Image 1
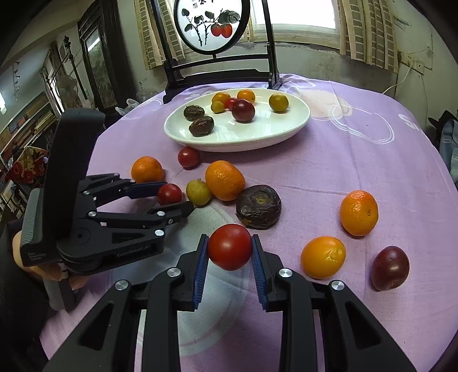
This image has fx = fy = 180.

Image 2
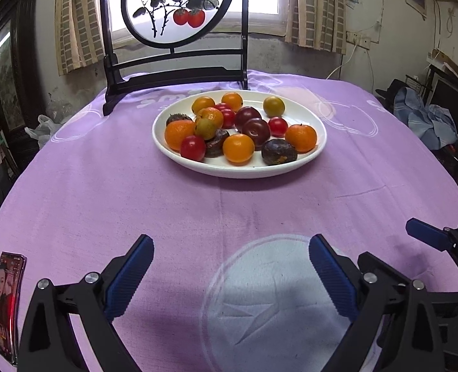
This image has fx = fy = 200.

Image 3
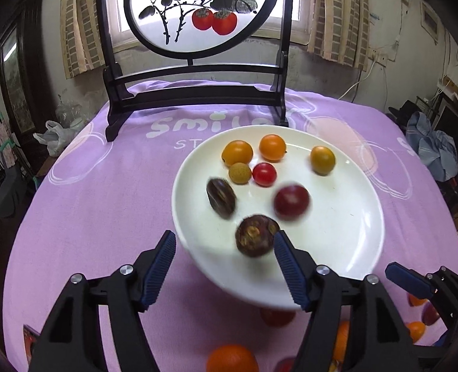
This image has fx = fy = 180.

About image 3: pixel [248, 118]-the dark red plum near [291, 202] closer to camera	The dark red plum near [291, 202]
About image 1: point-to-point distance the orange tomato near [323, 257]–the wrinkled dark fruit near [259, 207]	7.3 centimetres
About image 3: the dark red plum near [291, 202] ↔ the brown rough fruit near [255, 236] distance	5.1 centimetres
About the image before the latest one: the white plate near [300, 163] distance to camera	19.7 centimetres
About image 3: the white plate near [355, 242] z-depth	17.3 centimetres
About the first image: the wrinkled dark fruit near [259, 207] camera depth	15.8 centimetres
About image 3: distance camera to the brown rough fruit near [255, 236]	16.0 centimetres
